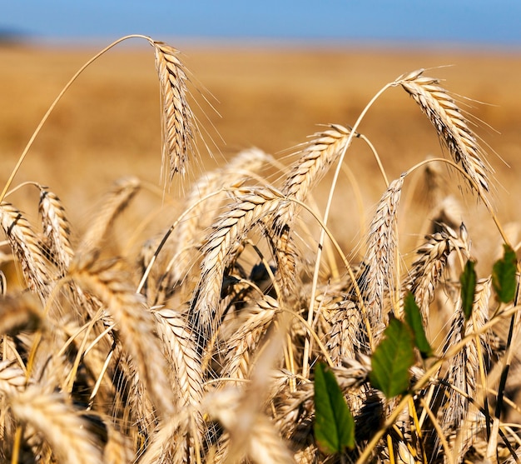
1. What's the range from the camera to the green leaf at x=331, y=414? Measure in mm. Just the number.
424
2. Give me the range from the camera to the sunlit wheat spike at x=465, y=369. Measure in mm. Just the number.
543
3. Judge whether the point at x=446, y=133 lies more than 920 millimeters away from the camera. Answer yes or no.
no
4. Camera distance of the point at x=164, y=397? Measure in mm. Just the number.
410
